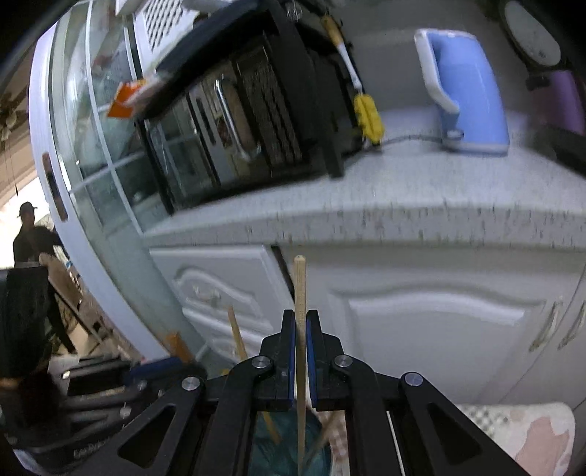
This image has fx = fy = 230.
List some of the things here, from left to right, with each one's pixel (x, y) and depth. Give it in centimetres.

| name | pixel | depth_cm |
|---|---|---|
| white cabinet | [206, 281] | 44.4 |
| black toaster oven | [258, 93] | 27.0 |
| yellow cleaning brush | [369, 120] | 38.1 |

